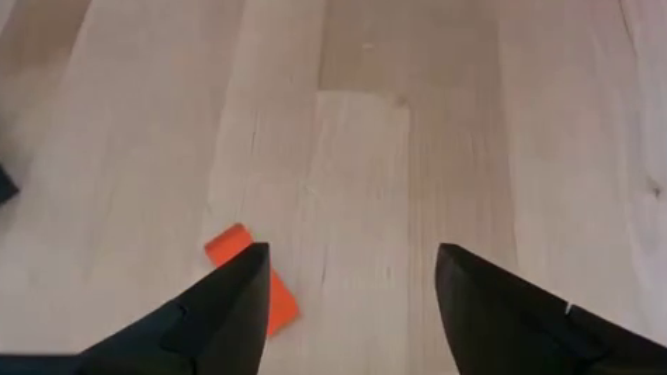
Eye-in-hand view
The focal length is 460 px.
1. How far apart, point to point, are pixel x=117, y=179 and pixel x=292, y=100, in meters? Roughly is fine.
0.10 meters or so.
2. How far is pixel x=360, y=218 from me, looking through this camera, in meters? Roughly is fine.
Roughly 0.21 meters.
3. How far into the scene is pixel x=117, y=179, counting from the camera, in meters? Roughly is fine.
Maybe 0.21 meters.
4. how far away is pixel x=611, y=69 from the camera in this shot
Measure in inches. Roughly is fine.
It's about 10 inches away.
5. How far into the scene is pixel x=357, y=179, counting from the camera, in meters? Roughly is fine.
Roughly 0.22 meters from the viewpoint.
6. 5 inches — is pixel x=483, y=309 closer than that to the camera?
Yes
